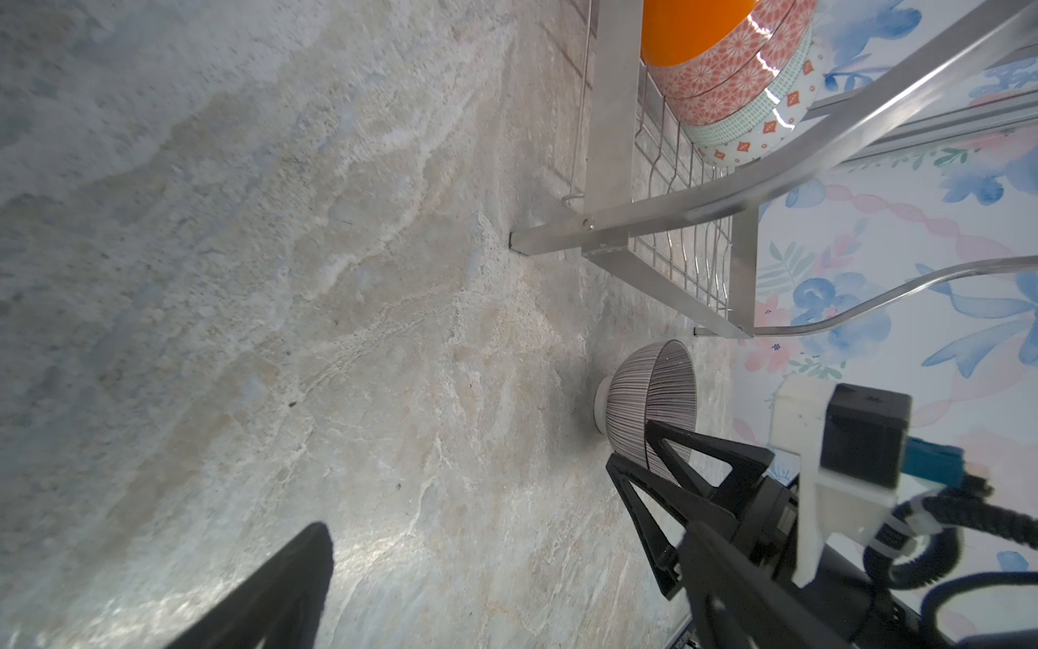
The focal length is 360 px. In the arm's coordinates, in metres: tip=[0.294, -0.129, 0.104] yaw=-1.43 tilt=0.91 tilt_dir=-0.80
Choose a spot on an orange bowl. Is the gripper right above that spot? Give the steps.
Orange bowl: at (683, 25)
Going straight down, the gripper lands at: (350, 459)
Gap right in the image: about 0.174 m
Gap up in the image: about 0.237 m
Image right, in the arm's axes = (cos(yaw), sin(yaw)) = (cos(-1.43), sin(-1.43)) = (0.140, -0.990)
Image up, in the arm's axes = (-sin(yaw), cos(yaw)) = (0.990, 0.140)
Move = gap right * image right + gap up * image up = 0.174 * (0.140, -0.990) + 0.237 * (0.990, 0.140) = (0.259, -0.139) m
New position = tip + move = (0.294, -0.129) + (0.259, -0.139) = (0.553, -0.268) m
Length of the move = sqrt(0.259^2 + (-0.139)^2) = 0.294 m
Lined up (within 0.02 m)? 0.294 >= 0.02, so no
